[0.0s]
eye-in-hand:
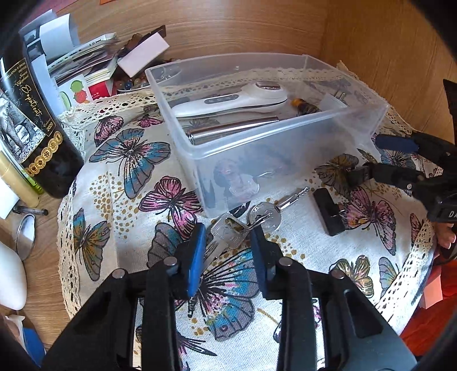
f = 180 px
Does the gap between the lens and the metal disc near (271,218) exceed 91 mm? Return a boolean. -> True
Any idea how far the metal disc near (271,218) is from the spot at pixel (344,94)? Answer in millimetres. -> 222
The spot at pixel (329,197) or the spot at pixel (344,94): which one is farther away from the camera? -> spot at pixel (344,94)
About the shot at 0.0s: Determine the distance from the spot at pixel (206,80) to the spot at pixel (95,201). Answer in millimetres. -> 218
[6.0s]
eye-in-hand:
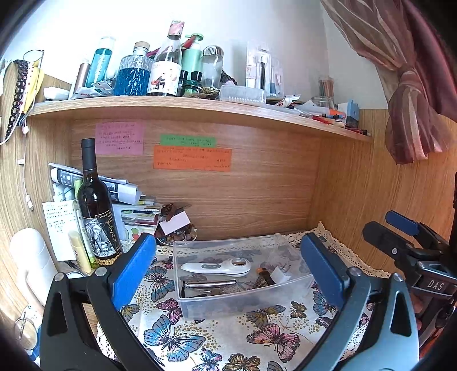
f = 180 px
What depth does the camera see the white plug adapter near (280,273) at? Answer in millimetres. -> 321
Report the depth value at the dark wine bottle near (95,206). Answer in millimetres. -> 239
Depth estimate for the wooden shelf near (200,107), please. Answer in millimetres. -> 219
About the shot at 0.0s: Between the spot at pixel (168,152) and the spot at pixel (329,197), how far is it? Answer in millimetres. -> 158
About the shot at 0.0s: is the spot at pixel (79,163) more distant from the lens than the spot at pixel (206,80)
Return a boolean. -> False
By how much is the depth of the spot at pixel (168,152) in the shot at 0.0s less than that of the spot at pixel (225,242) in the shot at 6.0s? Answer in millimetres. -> 218
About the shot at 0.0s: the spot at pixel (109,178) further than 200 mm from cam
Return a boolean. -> False
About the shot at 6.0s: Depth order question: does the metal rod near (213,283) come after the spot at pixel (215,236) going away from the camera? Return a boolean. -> False
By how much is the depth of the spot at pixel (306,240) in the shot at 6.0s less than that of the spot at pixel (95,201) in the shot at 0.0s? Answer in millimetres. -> 28
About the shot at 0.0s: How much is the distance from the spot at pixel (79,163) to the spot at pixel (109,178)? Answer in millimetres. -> 70
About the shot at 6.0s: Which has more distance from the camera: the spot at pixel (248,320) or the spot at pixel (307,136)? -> spot at pixel (307,136)
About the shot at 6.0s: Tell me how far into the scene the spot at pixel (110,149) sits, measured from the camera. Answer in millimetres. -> 379
